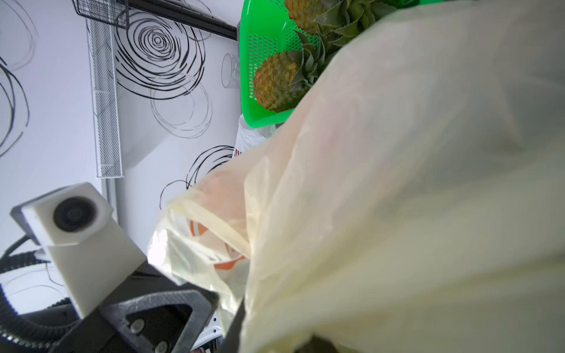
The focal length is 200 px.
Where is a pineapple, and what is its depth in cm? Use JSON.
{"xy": [287, 74], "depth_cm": 32.6}
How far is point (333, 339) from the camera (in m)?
0.062
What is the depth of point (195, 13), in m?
0.660
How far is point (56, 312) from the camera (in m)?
0.165
